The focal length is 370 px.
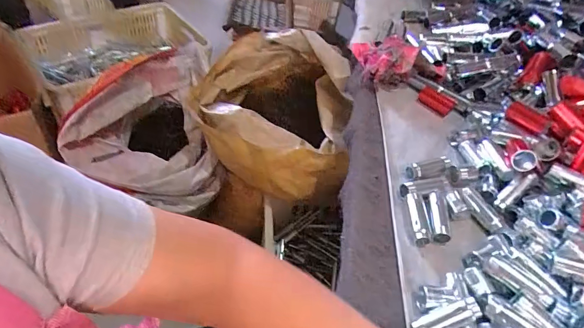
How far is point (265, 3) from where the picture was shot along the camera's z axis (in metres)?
1.439

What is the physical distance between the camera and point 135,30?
64.00 inches

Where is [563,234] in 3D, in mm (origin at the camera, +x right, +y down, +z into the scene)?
(333, 86, 455)

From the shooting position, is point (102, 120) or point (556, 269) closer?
point (556, 269)

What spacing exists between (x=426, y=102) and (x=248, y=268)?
51.5 cm

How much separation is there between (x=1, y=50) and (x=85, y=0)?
93.9cm

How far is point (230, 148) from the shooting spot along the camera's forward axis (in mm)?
784

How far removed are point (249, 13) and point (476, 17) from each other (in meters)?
0.819

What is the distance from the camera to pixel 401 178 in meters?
0.541

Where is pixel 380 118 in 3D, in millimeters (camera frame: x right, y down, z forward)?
(151, -78, 634)

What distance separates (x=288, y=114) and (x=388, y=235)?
0.714 meters

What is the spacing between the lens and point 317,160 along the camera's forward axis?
2.423 ft

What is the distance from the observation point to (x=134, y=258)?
0.260 meters

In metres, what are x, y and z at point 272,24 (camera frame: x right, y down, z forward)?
(-0.077, -0.554, 1.467)

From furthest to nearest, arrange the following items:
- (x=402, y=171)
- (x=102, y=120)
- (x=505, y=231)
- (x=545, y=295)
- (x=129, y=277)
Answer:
1. (x=102, y=120)
2. (x=402, y=171)
3. (x=505, y=231)
4. (x=545, y=295)
5. (x=129, y=277)

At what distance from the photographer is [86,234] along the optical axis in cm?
23.6

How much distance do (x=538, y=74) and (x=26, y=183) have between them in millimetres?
822

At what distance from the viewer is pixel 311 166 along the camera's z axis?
29.46 inches

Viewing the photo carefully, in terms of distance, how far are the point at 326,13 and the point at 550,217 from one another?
146.4cm

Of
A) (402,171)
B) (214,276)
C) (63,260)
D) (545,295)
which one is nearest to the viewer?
(63,260)

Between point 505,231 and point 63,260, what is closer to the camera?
point 63,260

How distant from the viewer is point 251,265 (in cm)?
31.7

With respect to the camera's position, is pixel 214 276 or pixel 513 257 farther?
pixel 513 257
